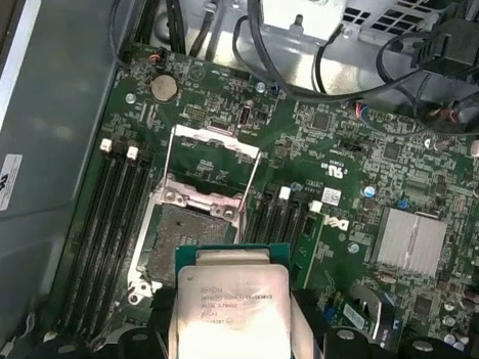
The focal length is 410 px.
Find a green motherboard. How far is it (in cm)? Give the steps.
Position in the image: (344, 191)
Opposite edges: (84, 183), (469, 286)
Span in pixels = sqrt((469 - 84)^2 + (286 - 183)^2) = 399 px
True span: about 30.2 cm
Distance = focal length * true span / span in pixels = 410 * 30.2 / 399 = 31.0 cm
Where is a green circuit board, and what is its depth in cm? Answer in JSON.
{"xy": [319, 152], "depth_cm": 31.1}
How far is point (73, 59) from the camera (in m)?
0.234
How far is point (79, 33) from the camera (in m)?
0.232
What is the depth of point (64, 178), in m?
0.279
